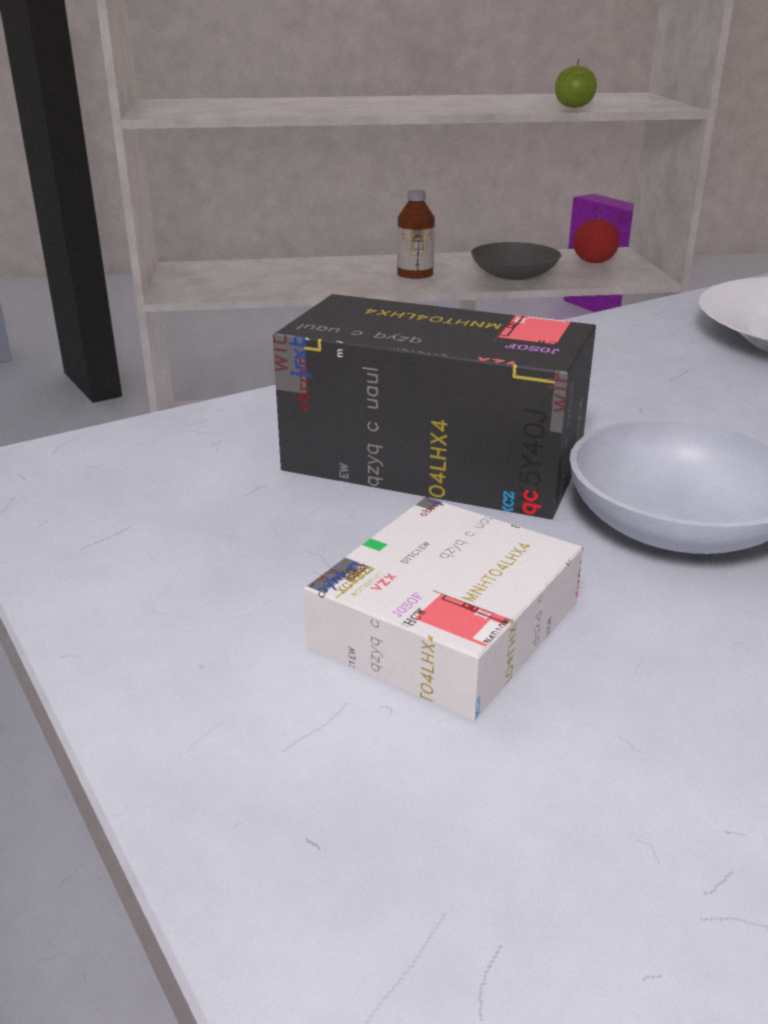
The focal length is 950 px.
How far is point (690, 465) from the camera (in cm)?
46.0
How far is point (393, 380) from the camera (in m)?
0.431
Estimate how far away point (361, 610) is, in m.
0.327
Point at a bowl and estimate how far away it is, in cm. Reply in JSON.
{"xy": [676, 483], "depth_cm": 45.6}
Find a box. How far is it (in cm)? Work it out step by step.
Pixel: (434, 401)
Edge pixels: (276, 387), (584, 423)
Apparent span = √((584 − 276)² + (423 − 387)²) = 310 px
Physical span ≈ 15.0 cm
Depth = focal length × physical span / apparent span = 950 × 15.0 / 310 = 46.0 cm
